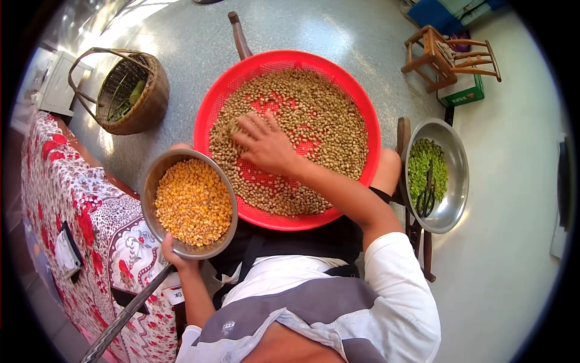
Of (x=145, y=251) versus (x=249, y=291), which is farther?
(x=145, y=251)

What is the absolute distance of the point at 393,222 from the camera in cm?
30.1

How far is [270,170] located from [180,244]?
0.929 feet

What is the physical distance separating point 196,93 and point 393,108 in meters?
1.108

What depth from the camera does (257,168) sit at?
18.91 inches

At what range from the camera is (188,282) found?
13.73 inches

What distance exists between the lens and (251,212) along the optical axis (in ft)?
1.505

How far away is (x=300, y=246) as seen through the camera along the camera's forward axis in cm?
44.1

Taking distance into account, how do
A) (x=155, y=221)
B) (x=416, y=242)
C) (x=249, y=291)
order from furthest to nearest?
(x=416, y=242)
(x=155, y=221)
(x=249, y=291)

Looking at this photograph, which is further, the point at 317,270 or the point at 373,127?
the point at 373,127

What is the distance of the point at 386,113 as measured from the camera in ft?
2.990

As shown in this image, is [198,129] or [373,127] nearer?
[198,129]

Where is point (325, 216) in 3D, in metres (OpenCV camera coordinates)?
(0.095, 0.084, 0.465)

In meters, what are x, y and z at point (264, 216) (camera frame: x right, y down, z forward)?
(-0.060, 0.085, 0.470)

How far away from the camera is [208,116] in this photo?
437 mm

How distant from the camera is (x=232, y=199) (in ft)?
1.055

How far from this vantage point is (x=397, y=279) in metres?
0.210

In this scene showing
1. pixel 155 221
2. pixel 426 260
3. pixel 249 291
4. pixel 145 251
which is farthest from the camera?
pixel 426 260

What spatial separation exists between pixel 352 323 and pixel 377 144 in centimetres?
43.0

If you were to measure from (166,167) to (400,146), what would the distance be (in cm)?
70.5

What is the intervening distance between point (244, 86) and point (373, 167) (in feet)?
1.396

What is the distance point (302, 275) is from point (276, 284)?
0.180 feet

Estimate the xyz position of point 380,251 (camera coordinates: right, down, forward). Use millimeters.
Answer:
(148, 109, 260)
